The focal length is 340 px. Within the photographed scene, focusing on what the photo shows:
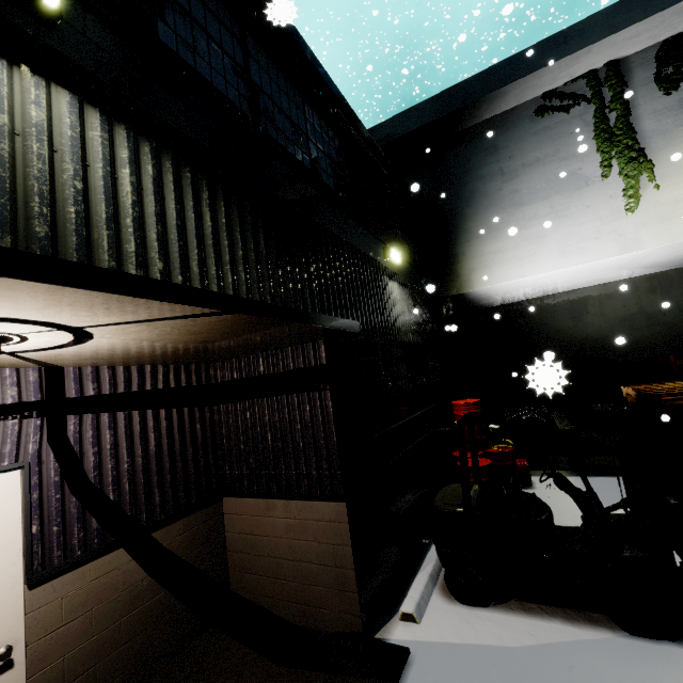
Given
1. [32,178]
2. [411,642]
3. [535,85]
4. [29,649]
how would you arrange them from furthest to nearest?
[535,85]
[411,642]
[29,649]
[32,178]

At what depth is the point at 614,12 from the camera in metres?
8.01

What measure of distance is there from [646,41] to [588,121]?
1.89 metres

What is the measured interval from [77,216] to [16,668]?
3.73m

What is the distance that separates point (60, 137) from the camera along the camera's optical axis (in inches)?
77.2

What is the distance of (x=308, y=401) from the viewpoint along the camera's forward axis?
13.9 feet

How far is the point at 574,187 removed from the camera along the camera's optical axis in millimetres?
9078

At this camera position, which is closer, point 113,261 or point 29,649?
point 113,261

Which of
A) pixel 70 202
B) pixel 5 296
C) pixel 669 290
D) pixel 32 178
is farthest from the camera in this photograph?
pixel 669 290

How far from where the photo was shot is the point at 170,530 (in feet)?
13.5

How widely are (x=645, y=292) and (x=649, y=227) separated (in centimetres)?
421

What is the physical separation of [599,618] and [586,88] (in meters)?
11.7

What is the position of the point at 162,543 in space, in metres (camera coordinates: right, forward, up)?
(-2.10, 4.02, -2.38)

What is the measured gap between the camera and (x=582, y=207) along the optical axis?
8.98m

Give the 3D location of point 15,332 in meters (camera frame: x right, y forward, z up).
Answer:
(-1.88, 1.97, 0.05)

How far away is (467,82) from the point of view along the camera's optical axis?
9.52 m

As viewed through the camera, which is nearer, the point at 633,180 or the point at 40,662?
the point at 40,662

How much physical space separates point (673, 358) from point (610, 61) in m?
8.88

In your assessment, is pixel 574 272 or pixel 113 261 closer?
pixel 113 261

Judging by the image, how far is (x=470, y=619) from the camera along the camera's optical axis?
3.95 metres

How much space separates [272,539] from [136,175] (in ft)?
14.0

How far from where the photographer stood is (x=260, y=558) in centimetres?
448

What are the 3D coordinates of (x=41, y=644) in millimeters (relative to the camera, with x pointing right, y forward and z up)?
(-2610, 2967, -2628)
